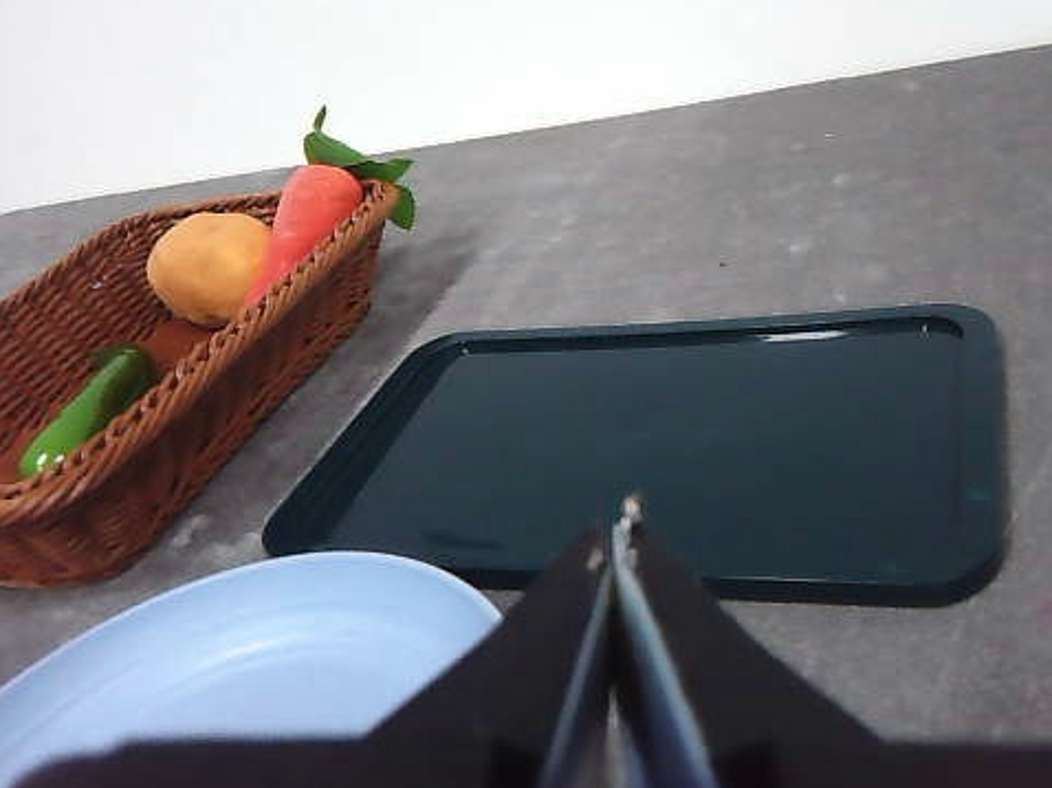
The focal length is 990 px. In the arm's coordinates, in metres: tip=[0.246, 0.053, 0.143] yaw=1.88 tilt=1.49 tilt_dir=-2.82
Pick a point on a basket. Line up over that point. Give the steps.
Basket: at (64, 524)
Spot straight below the gripper: below the picture
Offset right in the picture ≈ -0.215 m
Offset up in the picture ≈ 0.185 m
Picture right, in the arm's axes = (cos(yaw), sin(yaw)) = (cos(1.88), sin(1.88)) = (-0.304, 0.953)
Picture up, in the arm's axes = (-sin(yaw), cos(yaw)) = (-0.953, -0.304)
Move = offset right × picture right + offset up × picture up = -0.215 × (-0.304, 0.953) + 0.185 × (-0.953, -0.304) = (-0.111, -0.261) m
New position = tip + move = (0.246, 0.053) + (-0.111, -0.261) = (0.135, -0.208) m
Distance to move = √((-0.111)² + (-0.261)²) = 0.284 m
Already lined up (within 0.02 m)? 0.284 ≥ 0.02, so no
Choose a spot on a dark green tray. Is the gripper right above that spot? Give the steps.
Dark green tray: at (813, 456)
Spot straight below the gripper: below the picture
Offset right in the picture ≈ 0.051 m
Offset up in the picture ≈ 0.193 m
Picture right, in the arm's axes = (cos(yaw), sin(yaw)) = (cos(1.88), sin(1.88)) = (-0.304, 0.953)
Picture up, in the arm's axes = (-sin(yaw), cos(yaw)) = (-0.953, -0.304)
Move = offset right × picture right + offset up × picture up = 0.051 × (-0.304, 0.953) + 0.193 × (-0.953, -0.304) = (-0.199, -0.010) m
New position = tip + move = (0.246, 0.053) + (-0.199, -0.010) = (0.047, 0.043) m
Distance to move = √((-0.199)² + (-0.010)²) = 0.199 m
Lined up (within 0.02 m)? 0.199 ≥ 0.02, so no
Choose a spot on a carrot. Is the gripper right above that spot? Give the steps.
Carrot: at (320, 199)
Spot straight below the gripper: below the picture
Offset right in the picture ≈ -0.160 m
Offset up in the picture ≈ 0.388 m
Picture right, in the arm's axes = (cos(yaw), sin(yaw)) = (cos(1.88), sin(1.88)) = (-0.304, 0.953)
Picture up, in the arm's axes = (-sin(yaw), cos(yaw)) = (-0.953, -0.304)
Move = offset right × picture right + offset up × picture up = -0.160 × (-0.304, 0.953) + 0.388 × (-0.953, -0.304) = (-0.321, -0.270) m
New position = tip + move = (0.246, 0.053) + (-0.321, -0.270) = (-0.075, -0.217) m
Distance to move = √((-0.321)² + (-0.270)²) = 0.419 m
Lined up (within 0.02 m)? 0.419 ≥ 0.02, so no
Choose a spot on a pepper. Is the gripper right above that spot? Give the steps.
Pepper: at (124, 368)
Spot straight below the gripper: below the picture
Offset right in the picture ≈ -0.247 m
Offset up in the picture ≈ 0.308 m
Picture right, in the arm's axes = (cos(yaw), sin(yaw)) = (cos(1.88), sin(1.88)) = (-0.304, 0.953)
Picture up, in the arm's axes = (-sin(yaw), cos(yaw)) = (-0.953, -0.304)
Move = offset right × picture right + offset up × picture up = -0.247 × (-0.304, 0.953) + 0.308 × (-0.953, -0.304) = (-0.218, -0.329) m
New position = tip + move = (0.246, 0.053) + (-0.218, -0.329) = (0.028, -0.276) m
Distance to move = √((-0.218)² + (-0.329)²) = 0.395 m
Lined up (within 0.02 m)? 0.395 ≥ 0.02, so no
